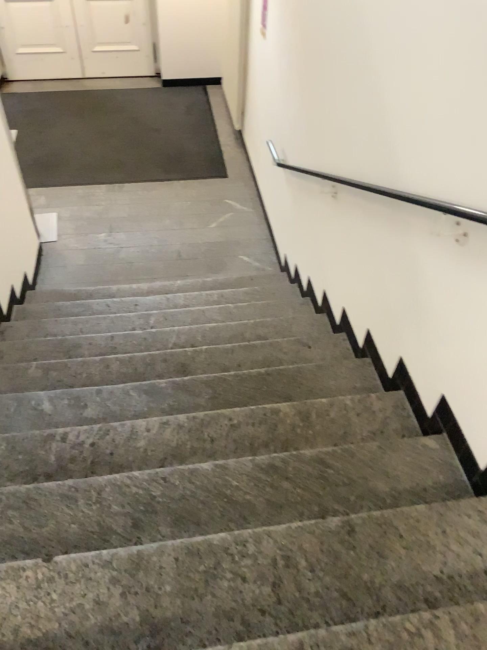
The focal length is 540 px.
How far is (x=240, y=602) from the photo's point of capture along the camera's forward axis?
1351 millimetres

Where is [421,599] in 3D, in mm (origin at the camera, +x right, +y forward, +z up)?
(438, 1318, -688)

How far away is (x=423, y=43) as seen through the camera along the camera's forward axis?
1746mm

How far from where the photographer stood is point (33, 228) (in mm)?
4266

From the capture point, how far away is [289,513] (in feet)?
5.39

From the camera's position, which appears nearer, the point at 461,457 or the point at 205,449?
the point at 461,457

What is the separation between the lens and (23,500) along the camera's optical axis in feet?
5.49

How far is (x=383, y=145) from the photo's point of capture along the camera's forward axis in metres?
2.12

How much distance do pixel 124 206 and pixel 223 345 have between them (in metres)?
2.50

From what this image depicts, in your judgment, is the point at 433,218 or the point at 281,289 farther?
the point at 281,289

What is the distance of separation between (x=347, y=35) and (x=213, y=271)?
2.15 m

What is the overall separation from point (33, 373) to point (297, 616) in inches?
69.4

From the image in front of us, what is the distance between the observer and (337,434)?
202 cm

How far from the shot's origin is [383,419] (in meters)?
2.06

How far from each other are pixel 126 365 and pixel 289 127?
187 cm

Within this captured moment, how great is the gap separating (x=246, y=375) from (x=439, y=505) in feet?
3.77

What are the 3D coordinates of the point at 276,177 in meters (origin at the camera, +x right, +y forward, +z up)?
(0.24, 3.87, 1.01)

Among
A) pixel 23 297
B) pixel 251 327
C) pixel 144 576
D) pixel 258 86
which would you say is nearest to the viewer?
pixel 144 576

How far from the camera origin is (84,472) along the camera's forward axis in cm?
187

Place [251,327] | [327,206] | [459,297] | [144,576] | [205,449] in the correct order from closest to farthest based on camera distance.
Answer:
[144,576]
[459,297]
[205,449]
[327,206]
[251,327]

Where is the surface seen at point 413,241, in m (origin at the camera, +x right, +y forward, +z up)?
(0.62, 1.96, 0.28)

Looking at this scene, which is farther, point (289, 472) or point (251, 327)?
point (251, 327)

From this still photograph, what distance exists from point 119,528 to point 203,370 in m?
1.06
